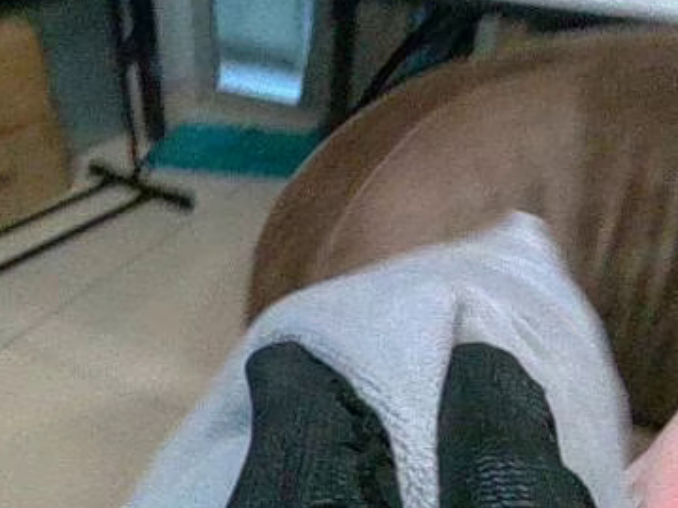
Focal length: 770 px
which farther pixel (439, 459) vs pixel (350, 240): pixel (350, 240)
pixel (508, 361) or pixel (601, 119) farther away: pixel (601, 119)
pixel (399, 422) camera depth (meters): 0.071
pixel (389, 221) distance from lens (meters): 0.646
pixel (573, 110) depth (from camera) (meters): 0.695
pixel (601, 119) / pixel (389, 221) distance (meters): 0.217
